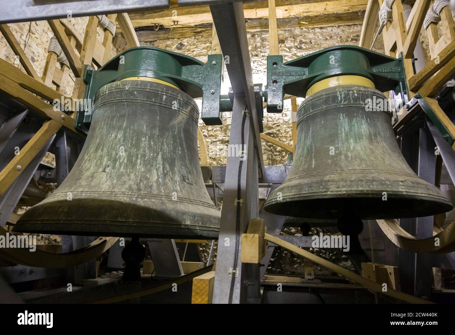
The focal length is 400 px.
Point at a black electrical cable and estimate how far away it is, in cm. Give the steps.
Location: (238, 210)
Edge pixels: (231, 303), (245, 106)
Size in pixels = sqrt((245 - 231)^2 + (303 - 106)^2) = 197 px
Physical size: about 91.9 cm
Distance from the camera = focal length * physical size / size in pixels = 400 * 91.9 / 197 = 186.6 cm
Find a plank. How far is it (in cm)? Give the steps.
Location: (345, 271)
Edge pixels: (265, 236), (432, 303)
Size in pixels = sqrt((432 - 265)^2 + (303 - 236)^2) = 180 px
Physical size: about 95.9 cm
Distance from the camera = focal length * physical size / size in pixels = 400 * 95.9 / 180 = 213.1 cm
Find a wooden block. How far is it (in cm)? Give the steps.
Location: (254, 242)
Edge pixels: (250, 262), (258, 218)
Size in pixels = sqrt((258 - 250)^2 + (262 - 218)^2) = 45 px
Physical size: about 19.5 cm
Distance from the camera = focal length * physical size / size in pixels = 400 * 19.5 / 45 = 173.3 cm
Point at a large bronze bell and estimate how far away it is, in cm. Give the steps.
Location: (134, 171)
Edge pixels: (52, 233), (196, 109)
Size in pixels = sqrt((196 - 52)^2 + (233 - 109)^2) = 190 px
Physical size: about 92.5 cm
Distance from the camera = focal length * physical size / size in pixels = 400 * 92.5 / 190 = 194.7 cm
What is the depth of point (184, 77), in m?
2.199
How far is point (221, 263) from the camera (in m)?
1.783
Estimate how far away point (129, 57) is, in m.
2.180
